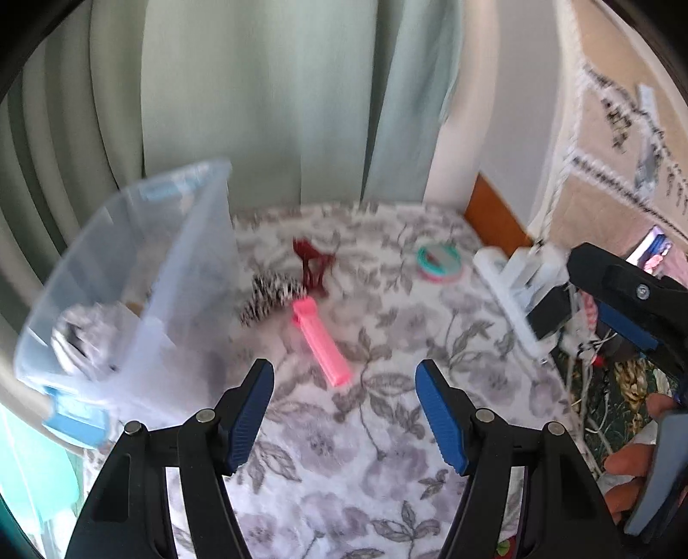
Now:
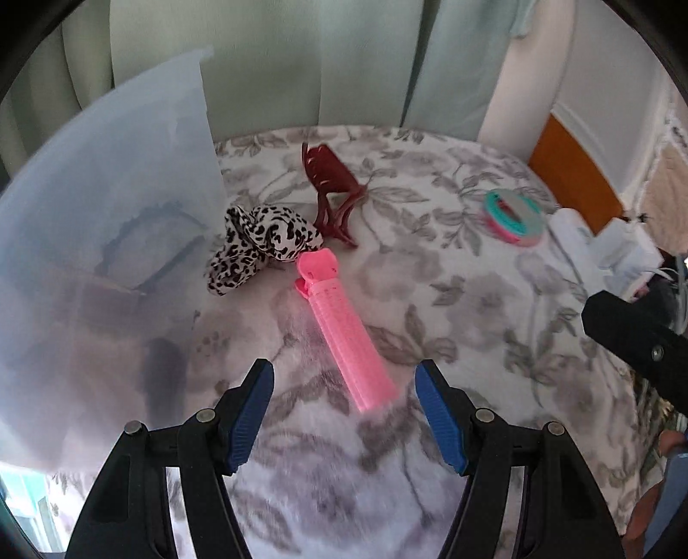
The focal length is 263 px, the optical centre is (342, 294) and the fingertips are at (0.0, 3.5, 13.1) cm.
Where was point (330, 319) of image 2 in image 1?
[314, 337]
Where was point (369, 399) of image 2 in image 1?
[337, 378]
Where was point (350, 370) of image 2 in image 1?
[325, 363]
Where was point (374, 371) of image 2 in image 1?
[340, 365]
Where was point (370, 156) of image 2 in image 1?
[338, 228]
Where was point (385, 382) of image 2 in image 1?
[346, 371]
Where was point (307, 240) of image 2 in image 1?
[298, 292]
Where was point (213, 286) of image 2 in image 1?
[244, 322]
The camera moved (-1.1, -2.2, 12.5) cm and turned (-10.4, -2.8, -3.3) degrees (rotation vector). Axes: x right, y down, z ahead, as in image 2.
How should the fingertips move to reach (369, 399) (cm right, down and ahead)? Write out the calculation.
Same point in image 1: (337, 378)
Lens distortion: small
Corrected for the turn = (337, 378) rotated by (10.4, 2.8, 3.3) degrees = (347, 328)
Disparity in y = 328 - 399 = -71 px
Pixels from centre = 328 - 294 = 34 px
Depth = (focal length * move down - pixels from centre * move ahead) / disparity = (263 * (-2.2) - 34 * 12.5) / (-71) = (-578.6 - 425) / (-71) = -1003.6 / (-71) = 14.1 cm
Right of the camera ~ 1.5 cm
Down from the camera ~ 6.0 cm
Offset = (right, down, depth) - fingertips = (1.5, 6.0, 14.1) - (0.0, 3.5, 13.1) = (1.5, 2.5, 1.0) cm
Is that point where the fingertips would close? no
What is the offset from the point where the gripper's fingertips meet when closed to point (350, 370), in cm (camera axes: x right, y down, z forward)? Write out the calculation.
Same point in image 1: (325, 363)
Lens distortion: small
Corrected for the turn = (325, 363) rotated by (10.4, 2.8, 3.3) degrees = (336, 313)
Disparity in y = 313 - 370 = -57 px
Pixels from centre = 313 - 294 = 19 px
Depth = (focal length * move down - pixels from centre * move ahead) / disparity = (263 * (-2.2) - 19 * 12.5) / (-57) = (-578.6 - 237.5) / (-57) = -816.1 / (-57) = 14.3 cm
Right of the camera = (x - centre x) * depth / focal length = (350 - 342) * 14.3 / 263 = 0.4 cm
Down from the camera = (y - centre y) * depth / focal length = (370 - 294) * 14.3 / 263 = 4.1 cm
Offset = (right, down, depth) - fingertips = (0.4, 4.1, 14.3) - (0.0, 3.5, 13.1) = (0.4, 0.6, 1.2) cm
Is that point where the fingertips would close? maybe
